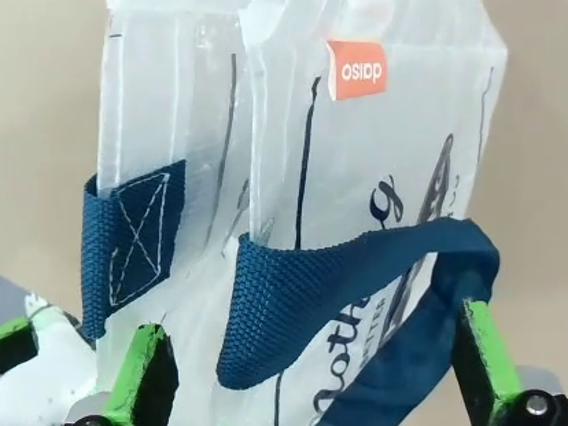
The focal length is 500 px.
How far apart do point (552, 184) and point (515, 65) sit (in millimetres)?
91

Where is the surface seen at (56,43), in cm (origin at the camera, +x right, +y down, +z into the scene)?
(-22.4, -16.8, 43.9)

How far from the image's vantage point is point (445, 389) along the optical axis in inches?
16.02

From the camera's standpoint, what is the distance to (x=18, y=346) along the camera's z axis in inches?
8.63

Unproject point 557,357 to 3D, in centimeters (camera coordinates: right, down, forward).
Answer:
(23.1, 12.2, 36.5)

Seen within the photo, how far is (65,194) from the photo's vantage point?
1.612 feet

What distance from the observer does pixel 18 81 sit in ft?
1.54

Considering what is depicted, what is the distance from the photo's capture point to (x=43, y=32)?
0.44 m

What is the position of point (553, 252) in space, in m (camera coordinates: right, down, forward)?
(0.207, 0.030, 0.344)

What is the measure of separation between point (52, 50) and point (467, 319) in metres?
0.47

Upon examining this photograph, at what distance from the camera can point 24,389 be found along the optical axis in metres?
0.62

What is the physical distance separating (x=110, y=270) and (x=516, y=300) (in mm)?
345

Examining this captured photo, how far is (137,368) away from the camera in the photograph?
108mm

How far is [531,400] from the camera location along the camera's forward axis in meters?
0.09

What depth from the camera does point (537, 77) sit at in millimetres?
312

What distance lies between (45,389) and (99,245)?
66.5 centimetres
